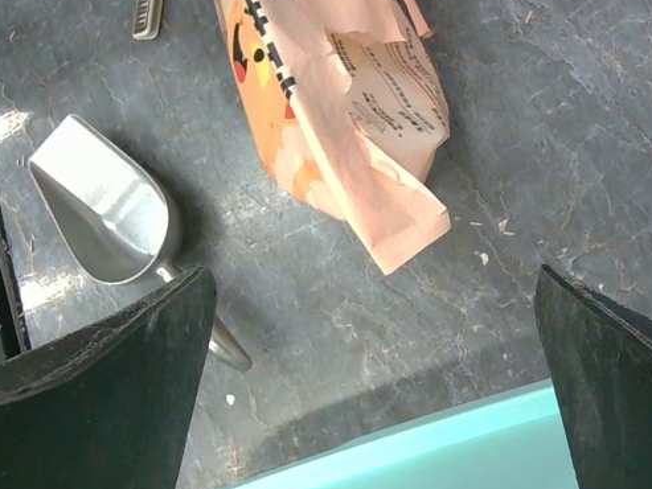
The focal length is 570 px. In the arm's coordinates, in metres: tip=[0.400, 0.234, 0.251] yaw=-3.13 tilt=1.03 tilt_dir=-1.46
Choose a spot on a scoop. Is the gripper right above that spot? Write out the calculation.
Scoop: pixel (113, 209)
Spot straight below the gripper: (437, 287)
Offset right in the picture ≈ -0.246 m
Offset up in the picture ≈ 0.061 m
Picture right, in the arm's axes = (cos(yaw), sin(yaw)) = (cos(-3.13), sin(-3.13)) = (-1.000, -0.012)
Picture up, in the arm's axes = (-sin(yaw), cos(yaw)) = (0.012, -1.000)
Move = offset right * picture right + offset up * picture up = -0.246 * (-1.000, -0.012) + 0.061 * (0.012, -1.000) = (0.247, -0.058) m
New position = tip + move = (0.400, 0.234) + (0.247, -0.058) = (0.647, 0.176) m
Distance to move = sqrt(0.247^2 + (-0.058)^2) = 0.254 m
Lined up (within 0.02 m)? 0.254 >= 0.02, so no
